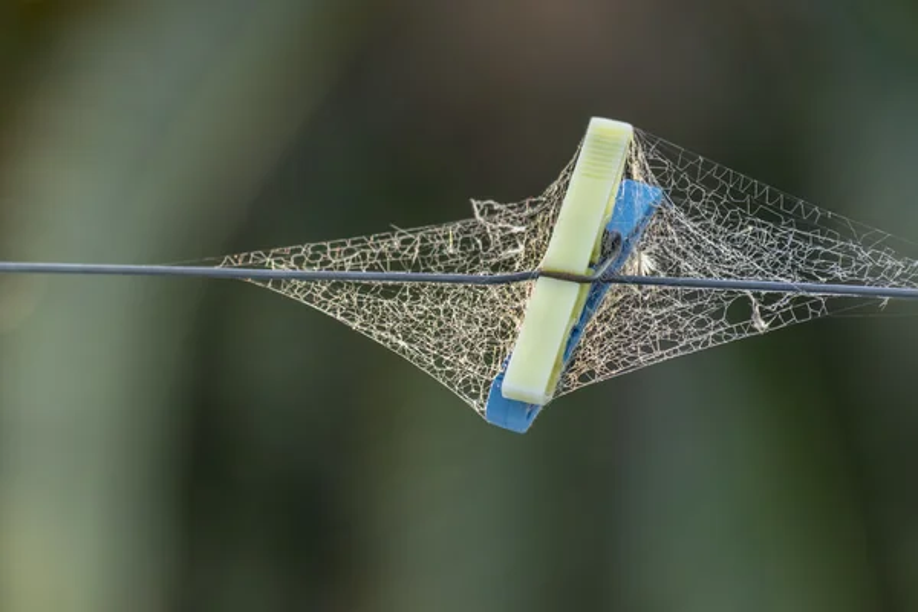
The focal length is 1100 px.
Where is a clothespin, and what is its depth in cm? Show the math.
Position in the image: (574, 256)
Opposite edges: (510, 427), (629, 127)
Size in the image = sqrt((629 - 510)^2 + (427 - 127)^2) = 323 px
Actual size ≈ 7.8 cm
Depth = focal length * actual size / size in the image = 1100 * 7.8 / 323 = 26.6 cm
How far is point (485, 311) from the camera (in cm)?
35.5
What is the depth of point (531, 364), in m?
0.258
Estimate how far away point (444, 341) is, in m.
0.367
